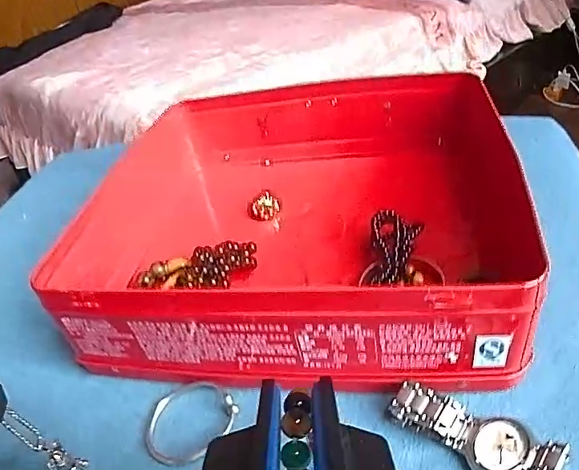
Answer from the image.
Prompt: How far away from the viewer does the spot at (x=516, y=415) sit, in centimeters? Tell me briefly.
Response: The spot at (x=516, y=415) appears at a camera distance of 19.4 cm.

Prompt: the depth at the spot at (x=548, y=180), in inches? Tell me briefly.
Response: Looking through the camera, the spot at (x=548, y=180) is about 13.2 in away.

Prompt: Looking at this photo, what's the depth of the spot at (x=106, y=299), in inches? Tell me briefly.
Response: Measured from the camera, the spot at (x=106, y=299) is 8.4 in away.

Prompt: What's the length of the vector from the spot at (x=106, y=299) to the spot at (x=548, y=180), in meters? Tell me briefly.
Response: distance from the spot at (x=106, y=299) to the spot at (x=548, y=180) is roughly 0.313 m

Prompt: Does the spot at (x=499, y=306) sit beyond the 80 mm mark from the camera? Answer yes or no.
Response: yes

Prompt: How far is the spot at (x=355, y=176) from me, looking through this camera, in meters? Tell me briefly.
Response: Looking through the camera, the spot at (x=355, y=176) is about 0.374 m away.

